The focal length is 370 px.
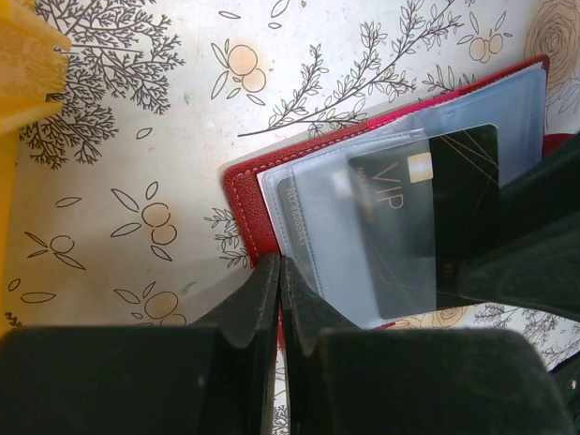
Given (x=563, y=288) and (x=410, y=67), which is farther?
(x=410, y=67)

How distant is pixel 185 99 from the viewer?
12.1 cm

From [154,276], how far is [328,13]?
0.114 meters

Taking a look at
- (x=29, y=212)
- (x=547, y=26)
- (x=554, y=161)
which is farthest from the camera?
(x=547, y=26)

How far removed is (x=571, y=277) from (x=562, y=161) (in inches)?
1.71

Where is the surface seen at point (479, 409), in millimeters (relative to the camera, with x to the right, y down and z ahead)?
(15, 16, 30)

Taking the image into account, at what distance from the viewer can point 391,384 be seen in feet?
0.101

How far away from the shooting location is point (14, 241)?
0.114 metres

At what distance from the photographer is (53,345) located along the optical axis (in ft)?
0.105

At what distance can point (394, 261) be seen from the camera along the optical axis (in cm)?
15.9

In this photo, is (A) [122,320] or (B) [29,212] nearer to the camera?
(B) [29,212]

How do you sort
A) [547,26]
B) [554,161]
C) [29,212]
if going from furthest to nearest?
[547,26] → [554,161] → [29,212]

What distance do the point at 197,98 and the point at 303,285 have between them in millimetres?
70

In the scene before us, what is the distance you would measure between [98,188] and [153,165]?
19mm

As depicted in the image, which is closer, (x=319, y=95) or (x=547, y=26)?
(x=319, y=95)

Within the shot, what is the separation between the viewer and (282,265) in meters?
0.130

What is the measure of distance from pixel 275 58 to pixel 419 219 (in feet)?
0.274

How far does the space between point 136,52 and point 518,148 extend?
169 mm

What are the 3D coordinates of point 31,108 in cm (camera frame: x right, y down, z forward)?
(-6.8, -2.9, 9.4)

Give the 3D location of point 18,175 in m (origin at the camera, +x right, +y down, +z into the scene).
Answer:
(-0.083, -0.013, 0.109)

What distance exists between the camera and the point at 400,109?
151 mm

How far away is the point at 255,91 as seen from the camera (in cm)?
12.9

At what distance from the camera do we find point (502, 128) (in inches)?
6.58
